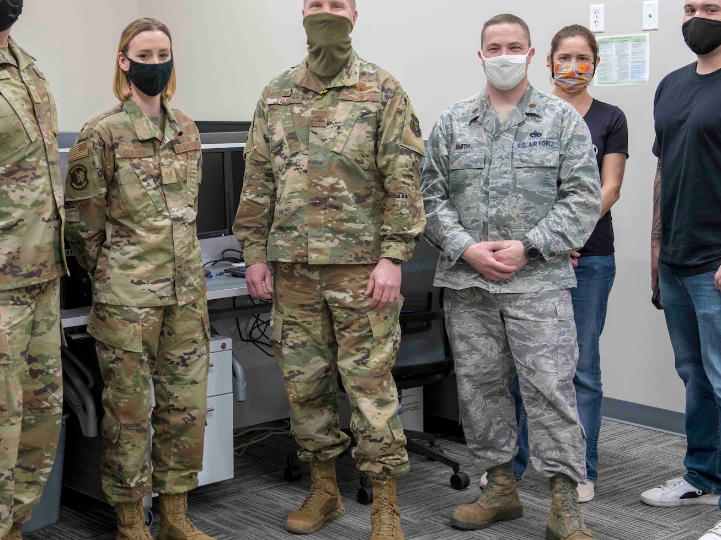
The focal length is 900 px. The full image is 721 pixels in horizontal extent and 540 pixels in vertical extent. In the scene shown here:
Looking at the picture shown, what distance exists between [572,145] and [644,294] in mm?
1421

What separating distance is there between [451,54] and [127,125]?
2279mm

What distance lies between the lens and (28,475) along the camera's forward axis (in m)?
2.17

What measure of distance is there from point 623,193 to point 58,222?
2.40 meters

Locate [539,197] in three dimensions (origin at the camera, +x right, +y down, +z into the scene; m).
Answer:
(0.48, -0.20, 2.48)

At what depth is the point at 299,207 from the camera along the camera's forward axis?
2.46 meters

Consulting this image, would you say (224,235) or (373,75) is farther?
(224,235)

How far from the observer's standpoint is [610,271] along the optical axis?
9.43 feet

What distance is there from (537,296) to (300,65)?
92cm

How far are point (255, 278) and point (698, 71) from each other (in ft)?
4.52

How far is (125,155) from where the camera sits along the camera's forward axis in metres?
2.27

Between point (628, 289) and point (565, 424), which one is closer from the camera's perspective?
point (565, 424)

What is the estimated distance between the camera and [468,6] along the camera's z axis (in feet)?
13.5

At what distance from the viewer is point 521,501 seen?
2.87m

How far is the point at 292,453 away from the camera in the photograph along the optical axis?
3185 mm

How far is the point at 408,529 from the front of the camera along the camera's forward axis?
269cm

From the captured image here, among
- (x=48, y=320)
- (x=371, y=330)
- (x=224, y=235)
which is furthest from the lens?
(x=224, y=235)

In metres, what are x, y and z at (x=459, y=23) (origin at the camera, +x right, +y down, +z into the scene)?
(0.46, -1.14, 4.17)

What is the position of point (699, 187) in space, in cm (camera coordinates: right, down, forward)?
(93, -23, 253)

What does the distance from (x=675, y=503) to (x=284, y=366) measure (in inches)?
51.7

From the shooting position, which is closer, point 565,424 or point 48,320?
point 48,320

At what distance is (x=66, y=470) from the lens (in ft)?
9.73

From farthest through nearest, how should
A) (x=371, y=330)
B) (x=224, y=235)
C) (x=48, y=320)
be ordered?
(x=224, y=235) > (x=371, y=330) > (x=48, y=320)
